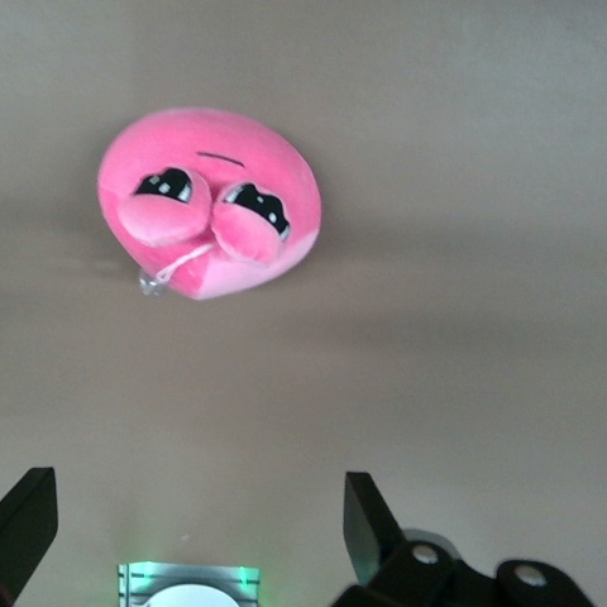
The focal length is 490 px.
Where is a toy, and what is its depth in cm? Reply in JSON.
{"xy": [208, 196], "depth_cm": 32.2}
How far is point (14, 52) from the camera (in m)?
0.433
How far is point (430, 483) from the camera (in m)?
0.620
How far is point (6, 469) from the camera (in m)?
0.604
